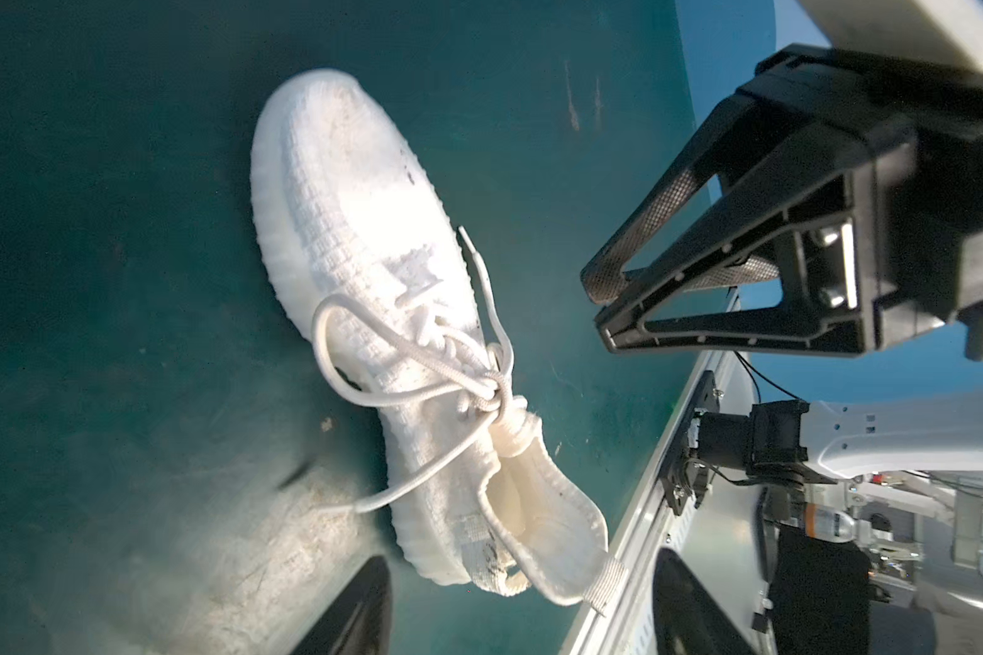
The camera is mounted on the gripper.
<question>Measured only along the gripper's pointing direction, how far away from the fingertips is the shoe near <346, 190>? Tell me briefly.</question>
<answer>It's 12.1 centimetres.</answer>
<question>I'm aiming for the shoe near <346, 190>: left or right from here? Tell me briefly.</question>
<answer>Left.</answer>
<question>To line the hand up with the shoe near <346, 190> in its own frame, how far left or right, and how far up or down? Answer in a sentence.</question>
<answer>Move the gripper 7.2 centimetres to the left and 5.1 centimetres up.</answer>
